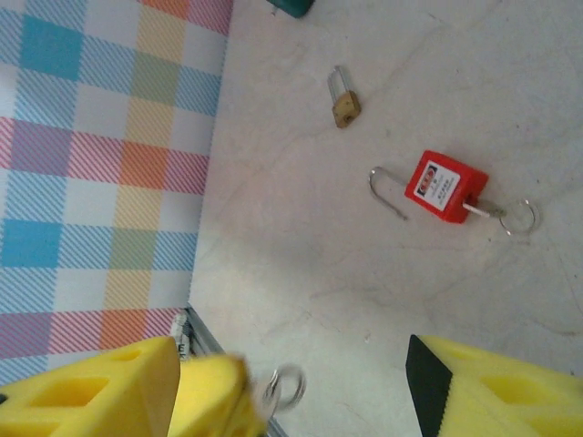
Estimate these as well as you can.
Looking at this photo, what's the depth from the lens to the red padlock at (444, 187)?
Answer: The red padlock at (444, 187) sits about 248 mm away.
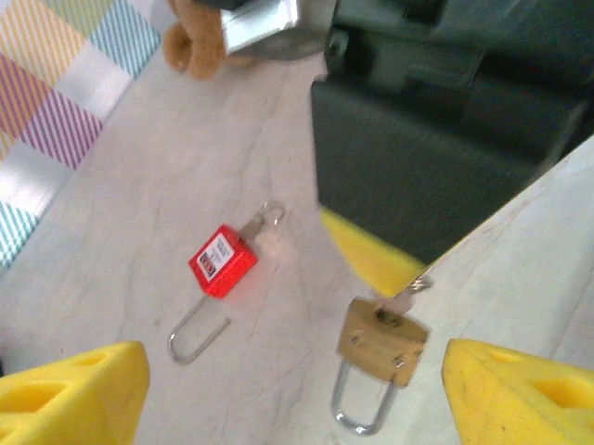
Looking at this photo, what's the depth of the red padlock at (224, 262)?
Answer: The red padlock at (224, 262) sits about 276 mm away.
